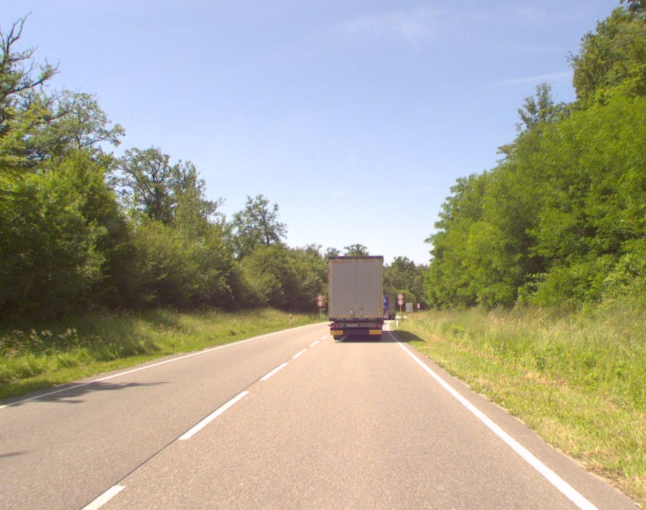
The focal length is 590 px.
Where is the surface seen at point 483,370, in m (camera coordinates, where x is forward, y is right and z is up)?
(13.47, 3.77, -2.70)

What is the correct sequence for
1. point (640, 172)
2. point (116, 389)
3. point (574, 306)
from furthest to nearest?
1. point (574, 306)
2. point (640, 172)
3. point (116, 389)

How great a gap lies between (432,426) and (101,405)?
5.66 metres

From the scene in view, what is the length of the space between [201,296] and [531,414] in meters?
43.3

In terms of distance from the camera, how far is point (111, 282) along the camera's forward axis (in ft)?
105

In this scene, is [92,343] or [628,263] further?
[92,343]

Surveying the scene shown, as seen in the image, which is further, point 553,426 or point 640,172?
point 640,172

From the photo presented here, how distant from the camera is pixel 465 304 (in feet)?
150

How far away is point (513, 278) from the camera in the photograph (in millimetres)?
29943

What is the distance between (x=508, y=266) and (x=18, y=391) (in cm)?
2422

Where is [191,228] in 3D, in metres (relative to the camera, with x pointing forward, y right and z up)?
(48.37, -10.44, 1.90)

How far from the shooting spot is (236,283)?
60316 mm

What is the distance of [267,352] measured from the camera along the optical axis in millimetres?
21679

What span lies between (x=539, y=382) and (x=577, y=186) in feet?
46.9

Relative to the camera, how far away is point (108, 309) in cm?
3212

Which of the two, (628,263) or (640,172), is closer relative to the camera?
(640,172)

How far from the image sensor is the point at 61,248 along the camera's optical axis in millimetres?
22911

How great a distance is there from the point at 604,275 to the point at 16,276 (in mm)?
22587

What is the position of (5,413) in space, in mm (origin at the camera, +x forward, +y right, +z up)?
(9143, -4857, -2440)

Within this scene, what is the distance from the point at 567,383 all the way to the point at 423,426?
5009mm

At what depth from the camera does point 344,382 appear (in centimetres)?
1219

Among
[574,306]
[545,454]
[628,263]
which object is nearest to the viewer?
[545,454]

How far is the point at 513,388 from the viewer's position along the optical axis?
10.5 meters
